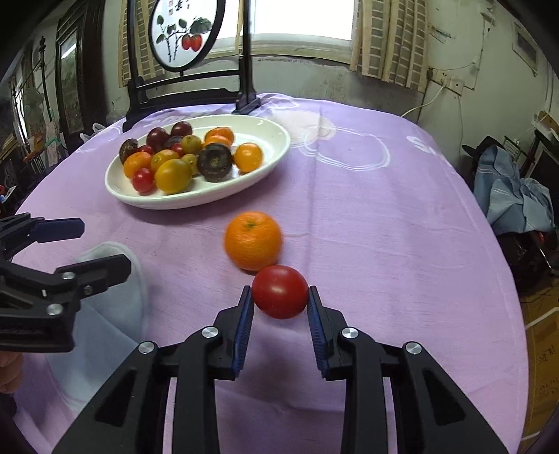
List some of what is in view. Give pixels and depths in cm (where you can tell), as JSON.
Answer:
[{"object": "black-framed round painted screen", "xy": [184, 33]}, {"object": "red tomato", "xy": [280, 291], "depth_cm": 10.8}, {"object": "loose orange", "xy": [253, 240], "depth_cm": 14.8}, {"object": "white oval plate", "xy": [265, 163]}]

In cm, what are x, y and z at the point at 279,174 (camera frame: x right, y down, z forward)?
(-0.2, -7.7, 25.3)

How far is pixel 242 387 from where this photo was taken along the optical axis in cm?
10.9

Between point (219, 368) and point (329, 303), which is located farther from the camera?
point (329, 303)

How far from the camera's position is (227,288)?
0.510 ft

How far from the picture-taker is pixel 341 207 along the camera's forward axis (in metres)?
0.214

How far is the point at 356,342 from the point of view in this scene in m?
0.069

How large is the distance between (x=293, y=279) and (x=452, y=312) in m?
0.148

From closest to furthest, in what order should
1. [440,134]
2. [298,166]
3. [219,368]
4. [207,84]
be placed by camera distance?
[219,368]
[298,166]
[440,134]
[207,84]

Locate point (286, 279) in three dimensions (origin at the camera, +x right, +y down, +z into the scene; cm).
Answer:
(0.3, 2.1, 11.1)

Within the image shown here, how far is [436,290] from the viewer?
0.485ft

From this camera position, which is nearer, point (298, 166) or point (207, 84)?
point (298, 166)

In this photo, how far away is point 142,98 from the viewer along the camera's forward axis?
1.405 ft

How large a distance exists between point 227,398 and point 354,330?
91 mm

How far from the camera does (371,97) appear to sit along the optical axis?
0.808m

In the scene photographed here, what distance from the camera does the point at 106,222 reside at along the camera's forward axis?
195 mm

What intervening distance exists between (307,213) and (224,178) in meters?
0.105

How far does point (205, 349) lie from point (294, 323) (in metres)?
0.084
